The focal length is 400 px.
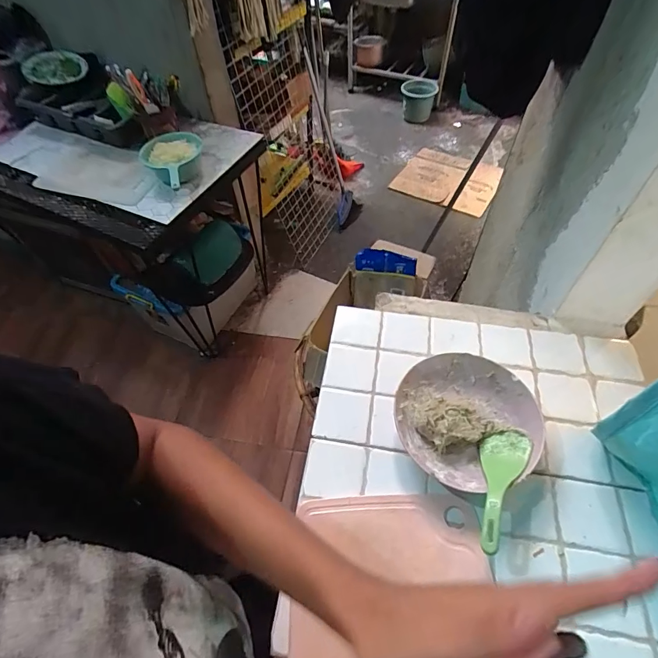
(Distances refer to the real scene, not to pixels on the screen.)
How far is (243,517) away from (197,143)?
117.9 cm

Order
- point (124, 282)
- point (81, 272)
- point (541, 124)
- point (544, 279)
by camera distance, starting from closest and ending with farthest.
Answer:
point (544, 279) < point (541, 124) < point (124, 282) < point (81, 272)

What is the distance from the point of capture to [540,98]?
2.860ft

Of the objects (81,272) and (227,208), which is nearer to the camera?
(227,208)

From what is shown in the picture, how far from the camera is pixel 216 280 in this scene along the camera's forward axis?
59.17 inches

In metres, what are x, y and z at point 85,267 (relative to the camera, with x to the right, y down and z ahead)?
(-1.051, -0.266, 1.714)

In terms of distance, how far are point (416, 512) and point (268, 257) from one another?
178.6 centimetres

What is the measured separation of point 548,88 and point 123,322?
1.94 m

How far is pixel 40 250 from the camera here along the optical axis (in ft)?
5.63

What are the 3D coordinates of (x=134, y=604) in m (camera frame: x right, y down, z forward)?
(-0.121, 0.172, 0.248)

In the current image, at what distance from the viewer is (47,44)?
4.364 feet

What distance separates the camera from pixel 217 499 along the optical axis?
31.5 centimetres

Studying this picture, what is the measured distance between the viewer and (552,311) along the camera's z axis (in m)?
0.70

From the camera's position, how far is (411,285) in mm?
1114

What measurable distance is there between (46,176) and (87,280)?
2.185 feet

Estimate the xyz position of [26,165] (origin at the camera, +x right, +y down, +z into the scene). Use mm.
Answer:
(-998, -541, 1308)

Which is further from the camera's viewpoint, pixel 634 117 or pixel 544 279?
pixel 544 279

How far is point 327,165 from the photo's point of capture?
2263 millimetres

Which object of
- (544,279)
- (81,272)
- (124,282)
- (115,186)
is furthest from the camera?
(81,272)

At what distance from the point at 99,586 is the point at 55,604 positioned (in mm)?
32

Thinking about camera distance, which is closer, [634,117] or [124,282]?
[634,117]

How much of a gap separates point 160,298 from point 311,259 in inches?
34.65

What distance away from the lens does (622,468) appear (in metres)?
0.54
